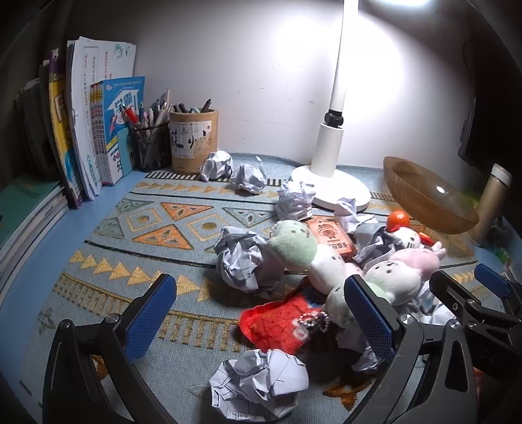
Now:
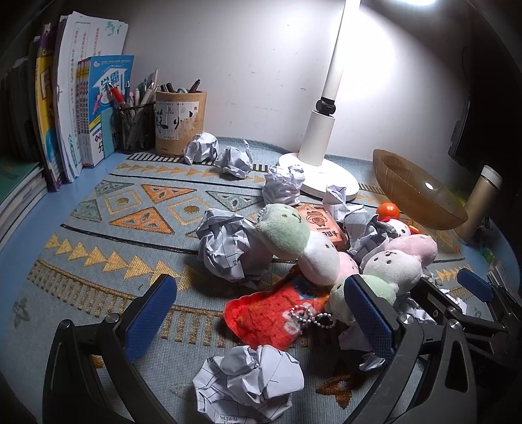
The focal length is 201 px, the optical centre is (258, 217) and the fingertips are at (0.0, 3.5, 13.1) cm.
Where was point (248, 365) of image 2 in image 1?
[257, 365]
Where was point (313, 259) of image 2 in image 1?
[320, 271]
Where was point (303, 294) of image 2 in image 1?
[312, 303]
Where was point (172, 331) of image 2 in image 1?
[192, 338]
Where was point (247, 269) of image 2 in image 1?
[260, 281]
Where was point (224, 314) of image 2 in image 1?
[239, 322]
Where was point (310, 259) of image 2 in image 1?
[317, 270]
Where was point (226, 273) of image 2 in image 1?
[241, 284]
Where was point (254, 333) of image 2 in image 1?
[266, 338]
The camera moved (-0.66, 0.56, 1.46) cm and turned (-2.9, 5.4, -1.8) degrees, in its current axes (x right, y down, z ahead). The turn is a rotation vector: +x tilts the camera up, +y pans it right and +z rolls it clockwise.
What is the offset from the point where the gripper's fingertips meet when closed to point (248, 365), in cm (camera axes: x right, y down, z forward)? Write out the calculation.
In image 1: (257, 365)
Lens distortion: too large to triangulate
Estimated depth ≈ 8.0 cm
Right of the camera ≈ -0.5 cm
Down from the camera ≈ 7.4 cm
Offset = (right, down, depth) - fingertips = (-0.5, 7.4, 8.0) - (0.0, 3.5, 13.1) = (-0.5, 3.9, -5.1) cm
Between the fingers? no
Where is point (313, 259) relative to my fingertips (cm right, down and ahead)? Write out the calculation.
In image 1: (320, 271)
Lens distortion: too large to triangulate
Estimated depth ≈ 14.0 cm
Right of the camera ≈ 4.0 cm
Down from the camera ≈ 3.1 cm
Offset = (right, down, depth) - fingertips = (4.0, 3.1, 14.0) - (0.0, 3.5, 13.1) = (4.0, -0.4, 0.9) cm
Between the fingers? maybe
